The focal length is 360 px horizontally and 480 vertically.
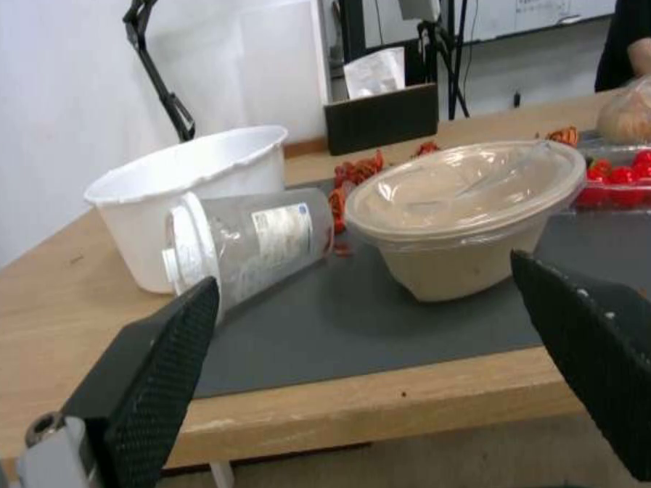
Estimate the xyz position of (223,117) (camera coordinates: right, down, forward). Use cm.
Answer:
(-23.4, -21.8, 81.7)

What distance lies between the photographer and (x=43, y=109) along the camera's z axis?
2.687 ft

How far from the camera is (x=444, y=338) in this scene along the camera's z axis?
261mm

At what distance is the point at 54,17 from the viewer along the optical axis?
0.76 meters

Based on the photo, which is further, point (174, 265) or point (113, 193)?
point (113, 193)

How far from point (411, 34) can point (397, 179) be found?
2.60 meters

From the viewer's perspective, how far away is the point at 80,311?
0.40 meters

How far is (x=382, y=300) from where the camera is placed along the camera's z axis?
0.31 m

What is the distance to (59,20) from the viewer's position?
764 millimetres

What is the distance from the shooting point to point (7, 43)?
779mm

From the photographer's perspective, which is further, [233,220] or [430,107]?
[430,107]

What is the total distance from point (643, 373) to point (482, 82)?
3074 mm

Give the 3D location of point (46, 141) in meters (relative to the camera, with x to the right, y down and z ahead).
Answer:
(-0.661, -0.182, 0.842)

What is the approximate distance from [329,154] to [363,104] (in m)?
0.11

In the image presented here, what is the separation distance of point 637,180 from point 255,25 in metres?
0.68

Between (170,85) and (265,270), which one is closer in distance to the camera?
(265,270)

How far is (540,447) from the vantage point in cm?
102.1

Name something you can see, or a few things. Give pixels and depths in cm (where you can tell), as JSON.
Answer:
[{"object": "shallow beige dish", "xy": [464, 212]}, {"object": "translucent white-capped bottle", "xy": [245, 246], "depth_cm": 30.7}]
